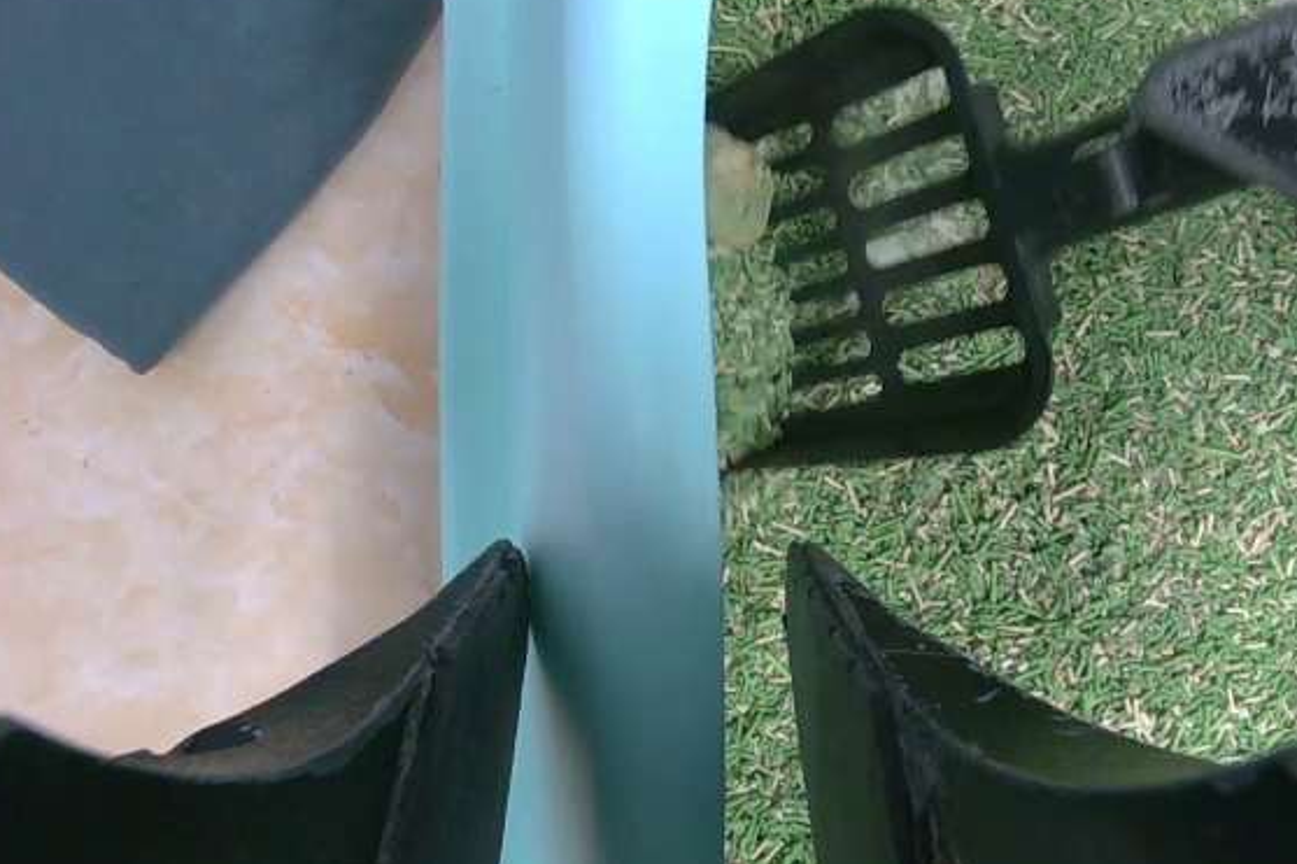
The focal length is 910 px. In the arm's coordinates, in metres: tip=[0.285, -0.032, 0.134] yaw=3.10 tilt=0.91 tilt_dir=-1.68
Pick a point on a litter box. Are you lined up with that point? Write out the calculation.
Litter box: at (578, 404)
Spot straight below the gripper: (660, 567)
Offset right in the image ≈ -0.014 m
Offset up in the image ≈ 0.023 m
Image right, in the arm's axes = (cos(yaw), sin(yaw)) = (cos(3.10), sin(3.10)) = (-0.999, 0.042)
Image up, in the arm's axes = (-sin(yaw), cos(yaw)) = (-0.042, -0.999)
Move = offset right × image right + offset up × image up = -0.014 × (-0.999, 0.042) + 0.023 × (-0.042, -0.999) = (0.013, -0.024) m
Goal = tip + move = (0.285, -0.032) + (0.013, -0.024) = (0.298, -0.056) m
Length of the move = √(0.013² + (-0.024)²) = 0.027 m
Lined up (within 0.02 m)? 0.027 ≥ 0.02, so no
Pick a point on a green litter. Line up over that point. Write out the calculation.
Green litter: at (1163, 564)
Spot straight below the gripper: (660, 567)
Offset right in the image ≈ 0.152 m
Offset up in the image ≈ -0.010 m
Image right, in the arm's axes = (cos(yaw), sin(yaw)) = (cos(3.10), sin(3.10)) = (-0.999, 0.042)
Image up, in the arm's axes = (-sin(yaw), cos(yaw)) = (-0.042, -0.999)
Move = offset right × image right + offset up × image up = 0.152 × (-0.999, 0.042) + (-0.010) × (-0.042, -0.999) = (-0.151, 0.016) m
Goal = tip + move = (0.285, -0.032) + (-0.151, 0.016) = (0.134, -0.016) m
Length of the move = √((-0.151)² + 0.016²) = 0.152 m
Lined up to begin with (within 0.02 m)? 0.152 ≥ 0.02, so no
